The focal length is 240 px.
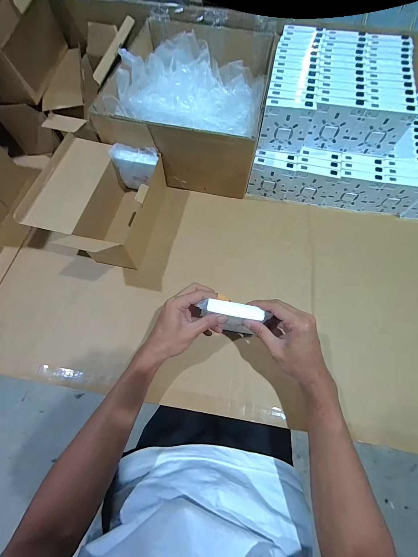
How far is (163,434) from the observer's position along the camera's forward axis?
17.67 inches

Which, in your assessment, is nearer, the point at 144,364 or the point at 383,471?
the point at 144,364

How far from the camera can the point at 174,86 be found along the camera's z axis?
1.699 feet

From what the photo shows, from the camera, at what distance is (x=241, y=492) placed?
349 mm

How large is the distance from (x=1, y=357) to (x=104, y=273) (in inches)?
8.31

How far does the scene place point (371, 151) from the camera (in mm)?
472

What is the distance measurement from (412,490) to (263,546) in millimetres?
1134

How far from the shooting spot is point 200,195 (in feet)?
1.775

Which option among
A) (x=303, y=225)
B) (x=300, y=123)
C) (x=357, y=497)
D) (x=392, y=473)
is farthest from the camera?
(x=392, y=473)

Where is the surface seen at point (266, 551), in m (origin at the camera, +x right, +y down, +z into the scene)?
(0.070, 0.332, 0.287)

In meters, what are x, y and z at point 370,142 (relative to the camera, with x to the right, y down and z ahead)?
(0.314, -0.265, 0.458)

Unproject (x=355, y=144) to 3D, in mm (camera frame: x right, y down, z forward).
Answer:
(289, -266, 465)

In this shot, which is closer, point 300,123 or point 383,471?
point 300,123

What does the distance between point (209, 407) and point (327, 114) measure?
21.60 inches

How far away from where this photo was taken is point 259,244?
1.641 feet

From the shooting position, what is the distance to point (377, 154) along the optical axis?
18.67 inches

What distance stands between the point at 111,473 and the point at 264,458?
242 millimetres

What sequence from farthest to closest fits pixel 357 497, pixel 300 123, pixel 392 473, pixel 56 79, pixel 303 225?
pixel 392 473 > pixel 56 79 > pixel 303 225 > pixel 300 123 > pixel 357 497

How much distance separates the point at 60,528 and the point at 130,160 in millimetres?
548

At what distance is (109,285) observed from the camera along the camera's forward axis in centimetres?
45.7

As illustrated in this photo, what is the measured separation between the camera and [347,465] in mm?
295

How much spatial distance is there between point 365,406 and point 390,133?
19.16 inches

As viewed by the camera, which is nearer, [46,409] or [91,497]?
[91,497]
